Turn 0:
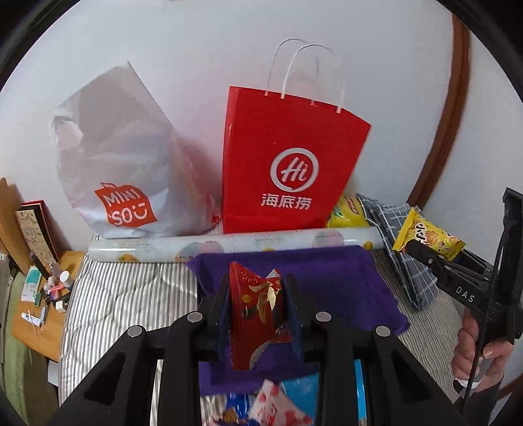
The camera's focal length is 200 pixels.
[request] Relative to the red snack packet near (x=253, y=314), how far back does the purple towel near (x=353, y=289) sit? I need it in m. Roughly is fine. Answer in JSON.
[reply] {"estimate_m": 0.25}
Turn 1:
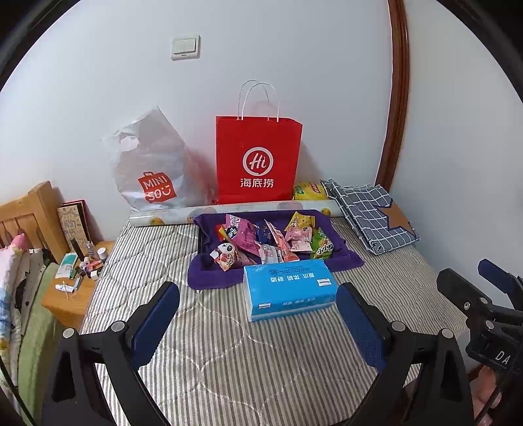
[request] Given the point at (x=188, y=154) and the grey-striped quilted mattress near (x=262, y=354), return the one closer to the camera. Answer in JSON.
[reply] {"estimate": "grey-striped quilted mattress near (x=262, y=354)"}
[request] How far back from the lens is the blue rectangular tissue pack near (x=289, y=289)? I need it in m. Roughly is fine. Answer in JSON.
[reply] {"estimate_m": 0.31}
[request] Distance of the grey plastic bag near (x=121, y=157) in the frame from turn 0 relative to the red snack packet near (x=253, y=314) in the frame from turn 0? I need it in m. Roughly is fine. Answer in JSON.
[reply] {"estimate_m": 0.23}
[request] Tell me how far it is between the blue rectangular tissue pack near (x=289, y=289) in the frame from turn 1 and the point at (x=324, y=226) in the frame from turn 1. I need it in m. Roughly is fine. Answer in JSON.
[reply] {"estimate_m": 0.27}
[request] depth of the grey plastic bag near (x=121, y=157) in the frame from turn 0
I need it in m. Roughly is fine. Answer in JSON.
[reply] {"estimate_m": 0.19}
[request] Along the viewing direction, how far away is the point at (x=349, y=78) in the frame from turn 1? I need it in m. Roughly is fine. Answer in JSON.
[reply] {"estimate_m": 0.52}
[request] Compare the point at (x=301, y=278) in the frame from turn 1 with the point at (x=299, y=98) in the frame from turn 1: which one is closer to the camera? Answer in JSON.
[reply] {"estimate": "point at (x=301, y=278) in the frame from turn 1"}
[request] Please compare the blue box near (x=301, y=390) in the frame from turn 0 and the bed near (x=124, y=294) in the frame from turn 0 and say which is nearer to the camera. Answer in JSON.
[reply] {"estimate": "blue box"}
